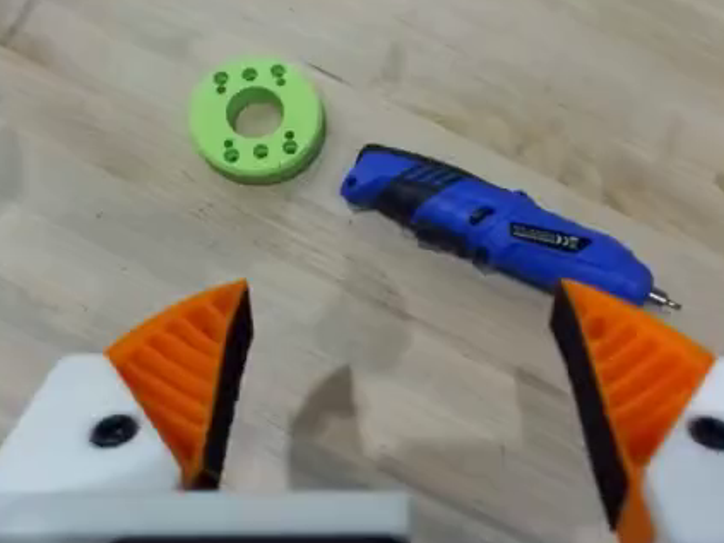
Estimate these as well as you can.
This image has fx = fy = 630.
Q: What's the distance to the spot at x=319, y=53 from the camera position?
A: Close to 45.6 cm.
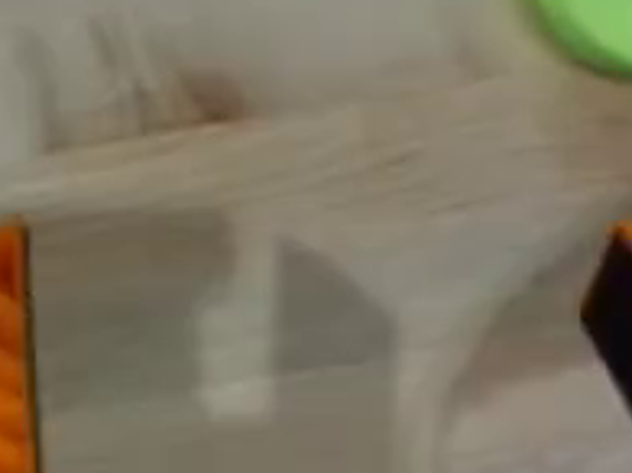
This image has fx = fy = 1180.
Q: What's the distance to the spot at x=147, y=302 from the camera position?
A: Close to 42.3 cm.
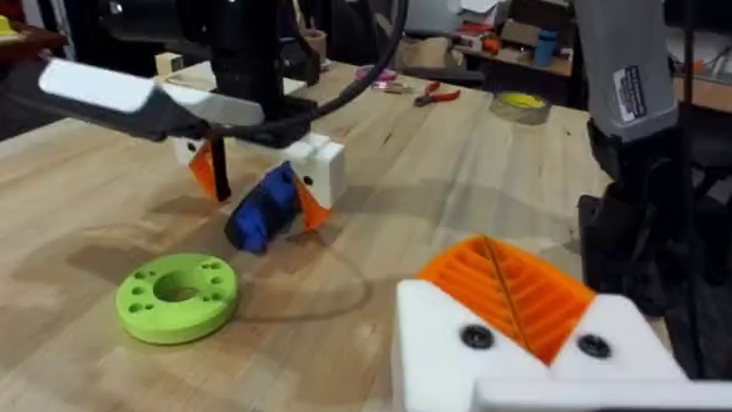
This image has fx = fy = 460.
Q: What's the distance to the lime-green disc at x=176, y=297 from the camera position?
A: Close to 37.5 cm.
